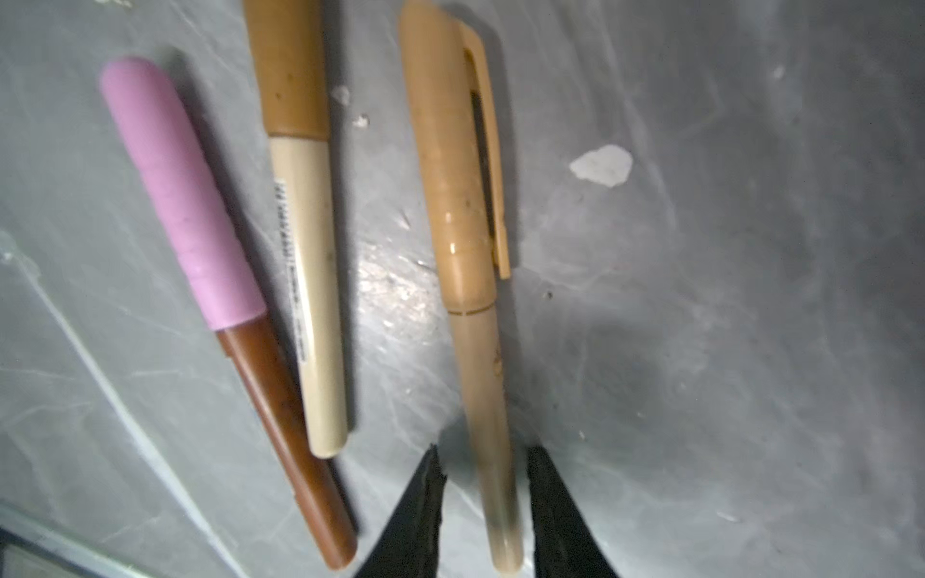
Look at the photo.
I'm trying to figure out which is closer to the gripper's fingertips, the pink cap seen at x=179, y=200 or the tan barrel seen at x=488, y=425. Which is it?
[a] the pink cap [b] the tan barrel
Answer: [b] the tan barrel
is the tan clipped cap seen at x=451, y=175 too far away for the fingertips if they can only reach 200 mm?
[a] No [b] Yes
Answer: [a] No
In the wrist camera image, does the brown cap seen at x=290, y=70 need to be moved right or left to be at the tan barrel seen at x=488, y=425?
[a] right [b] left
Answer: [a] right
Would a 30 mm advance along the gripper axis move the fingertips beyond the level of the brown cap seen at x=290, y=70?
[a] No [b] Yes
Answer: [b] Yes
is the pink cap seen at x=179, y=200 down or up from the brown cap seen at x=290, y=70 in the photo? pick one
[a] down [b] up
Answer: [a] down
